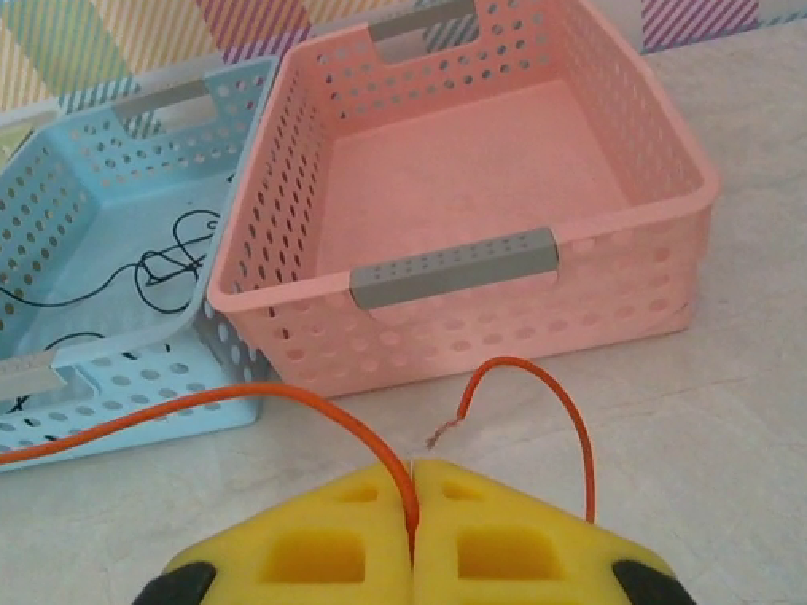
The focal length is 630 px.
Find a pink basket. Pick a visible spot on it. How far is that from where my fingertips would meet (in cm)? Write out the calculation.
Where the fingertips would meet: at (411, 494), depth ≈ 9.3 cm
Pink basket: at (502, 193), depth ≈ 39.5 cm
Forward = object depth - fingertip depth = 39.5 - 9.3 = 30.2 cm
Right of the fingertips ≈ 6.2 cm
Down from the fingertips ≈ -7.6 cm
Straight-line distance = √(forward² + right² + down²) = √(30.2² + 6.2² + (-7.6)²) = 31.8 cm
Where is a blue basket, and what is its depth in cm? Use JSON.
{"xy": [88, 199], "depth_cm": 52.8}
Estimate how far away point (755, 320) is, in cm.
27.7
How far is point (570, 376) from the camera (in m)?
0.283
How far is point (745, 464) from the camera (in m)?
0.232
